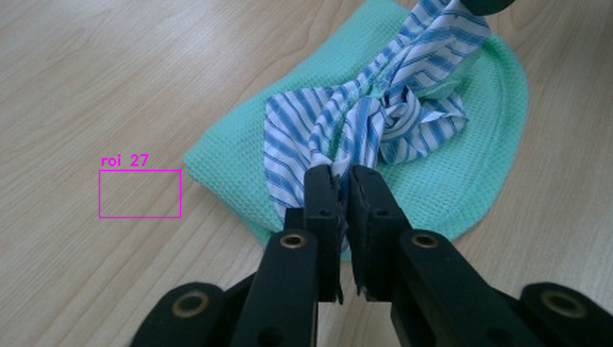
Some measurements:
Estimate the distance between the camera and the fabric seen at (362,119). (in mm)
138 millimetres
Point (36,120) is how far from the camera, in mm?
199 millimetres
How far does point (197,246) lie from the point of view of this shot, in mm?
156 millimetres
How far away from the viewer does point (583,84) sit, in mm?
183 millimetres
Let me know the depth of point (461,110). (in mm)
168 millimetres
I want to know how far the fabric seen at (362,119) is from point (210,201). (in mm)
89 millimetres
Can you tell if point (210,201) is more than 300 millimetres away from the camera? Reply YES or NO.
NO
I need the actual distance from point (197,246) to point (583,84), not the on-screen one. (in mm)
236 millimetres
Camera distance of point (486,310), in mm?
49 millimetres
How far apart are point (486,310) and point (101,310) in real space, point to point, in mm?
163 millimetres
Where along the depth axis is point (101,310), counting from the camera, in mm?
146 millimetres
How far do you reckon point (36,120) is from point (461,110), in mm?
258 millimetres
